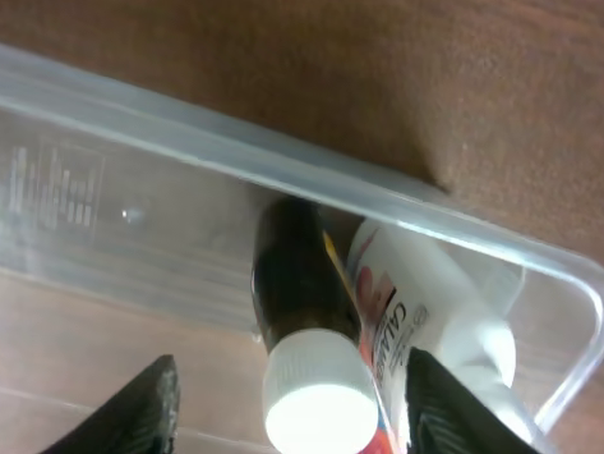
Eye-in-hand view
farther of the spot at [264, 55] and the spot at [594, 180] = spot at [594, 180]
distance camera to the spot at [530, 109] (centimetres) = 19.7
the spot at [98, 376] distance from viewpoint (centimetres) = 24.3
